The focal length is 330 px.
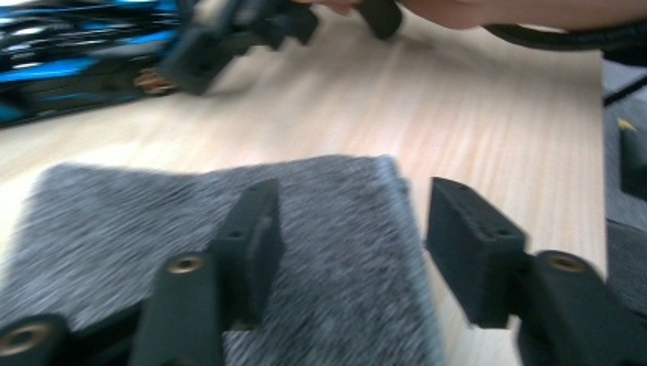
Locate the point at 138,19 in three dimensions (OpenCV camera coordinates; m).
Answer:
(-0.099, -0.088, 0.175)

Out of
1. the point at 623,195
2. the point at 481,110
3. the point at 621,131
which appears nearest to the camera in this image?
the point at 481,110

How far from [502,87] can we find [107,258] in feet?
0.757

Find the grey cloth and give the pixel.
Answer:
(336,229)

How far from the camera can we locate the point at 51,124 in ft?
0.548

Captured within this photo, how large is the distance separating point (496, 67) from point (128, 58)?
0.224 meters

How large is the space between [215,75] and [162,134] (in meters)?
0.042

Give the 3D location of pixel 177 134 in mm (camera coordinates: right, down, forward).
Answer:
(-75, -25, 171)

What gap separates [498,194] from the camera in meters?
0.169

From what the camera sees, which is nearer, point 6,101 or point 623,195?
point 6,101

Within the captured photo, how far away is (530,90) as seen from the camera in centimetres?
21.5

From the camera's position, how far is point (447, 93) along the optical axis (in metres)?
0.206

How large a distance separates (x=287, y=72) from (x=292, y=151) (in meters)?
0.061

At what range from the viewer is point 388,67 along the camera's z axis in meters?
0.214

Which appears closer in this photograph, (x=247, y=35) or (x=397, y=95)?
(x=247, y=35)

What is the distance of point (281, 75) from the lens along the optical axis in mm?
202

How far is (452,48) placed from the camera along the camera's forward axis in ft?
0.764

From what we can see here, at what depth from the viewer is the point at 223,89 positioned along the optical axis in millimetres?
191
